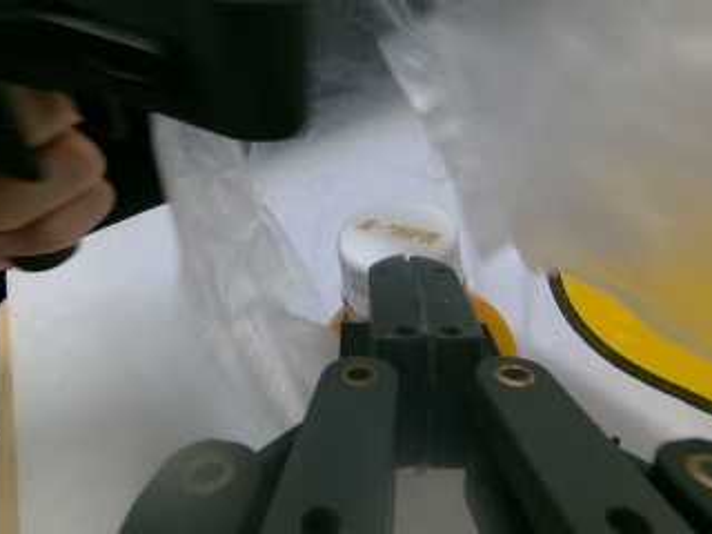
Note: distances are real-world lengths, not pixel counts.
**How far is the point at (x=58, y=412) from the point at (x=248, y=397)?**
From the point at (x=58, y=412) to the point at (x=248, y=397) it is 12.5 centimetres.

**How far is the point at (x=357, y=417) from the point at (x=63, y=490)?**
From the point at (x=357, y=417) to the point at (x=63, y=490) it is 27.7 centimetres.

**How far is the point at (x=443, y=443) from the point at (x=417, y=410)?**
From the point at (x=443, y=443) to the point at (x=417, y=410) it is 0.7 centimetres.

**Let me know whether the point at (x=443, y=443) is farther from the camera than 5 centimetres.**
Yes.

